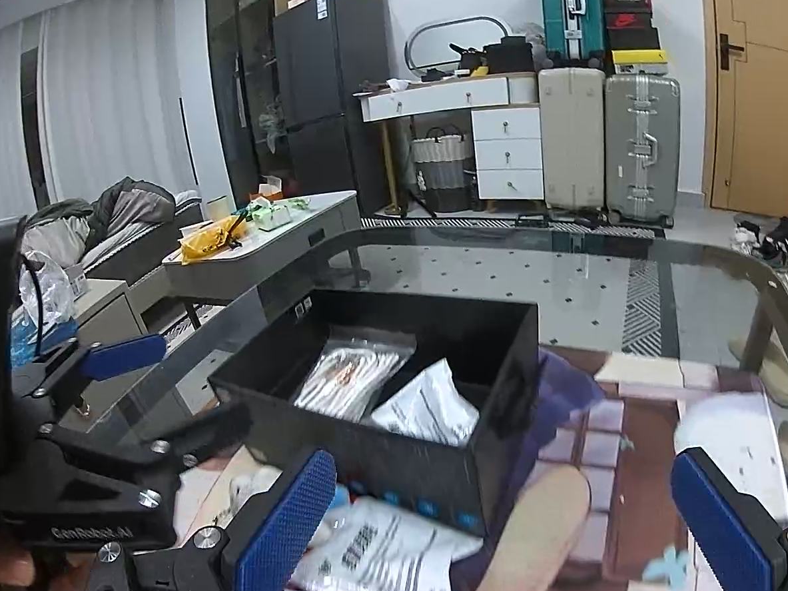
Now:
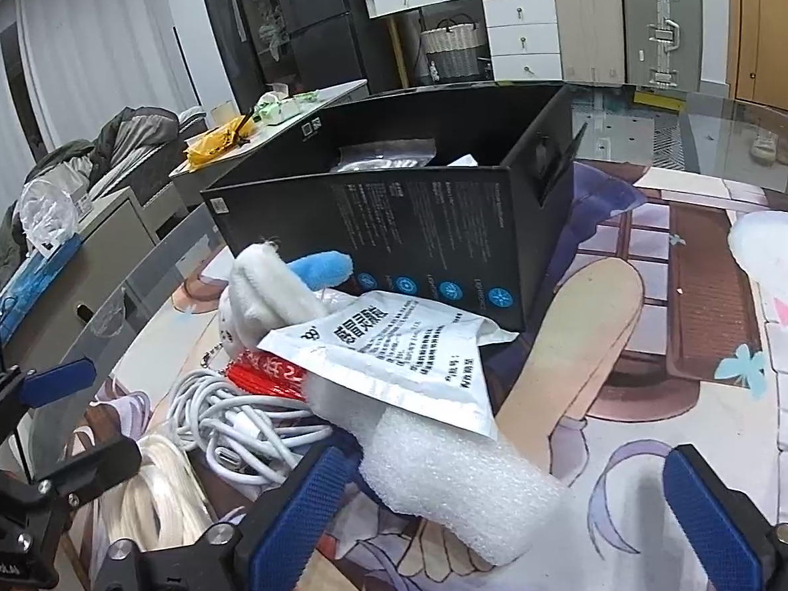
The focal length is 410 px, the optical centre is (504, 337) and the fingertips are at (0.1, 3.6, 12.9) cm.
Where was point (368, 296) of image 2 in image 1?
[360, 506]
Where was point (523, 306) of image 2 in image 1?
[486, 525]
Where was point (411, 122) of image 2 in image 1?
[395, 317]
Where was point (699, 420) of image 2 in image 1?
out of view
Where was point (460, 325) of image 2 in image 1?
[436, 552]
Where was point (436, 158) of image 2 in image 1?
[415, 355]
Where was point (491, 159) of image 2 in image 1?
[464, 367]
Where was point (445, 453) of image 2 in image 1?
out of view
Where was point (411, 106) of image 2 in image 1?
[396, 304]
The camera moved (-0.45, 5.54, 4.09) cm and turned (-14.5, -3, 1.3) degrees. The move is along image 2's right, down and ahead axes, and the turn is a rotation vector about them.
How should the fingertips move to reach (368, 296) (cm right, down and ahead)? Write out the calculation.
Match in image 1: (360, 506)
Lens distortion: too large to triangulate
Depth by eye ≈ 16.1 cm
Right of the camera ≈ -5.6 cm
Down from the camera ≈ -1.7 cm
From the fingertips = (right, down, depth) − fingertips = (-5.6, -1.7, 16.1) − (0.1, 3.6, 12.9) = (-5.7, -5.3, 3.2) cm
Between the fingers? no
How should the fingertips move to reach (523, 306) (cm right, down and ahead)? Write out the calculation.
Match in image 1: (486, 525)
Lens distortion: too large to triangulate
Depth by eye ≈ 16.4 cm
Right of the camera = (x − centre x) × depth / focal length = (523 − 504) × 16.4 / 410 = 0.8 cm
Down from the camera = (y − centre y) × depth / focal length = (306 − 337) × 16.4 / 410 = -1.2 cm
From the fingertips = (right, down, depth) − fingertips = (0.8, -1.2, 16.4) − (0.1, 3.6, 12.9) = (0.7, -4.8, 3.5) cm
Between the fingers? no
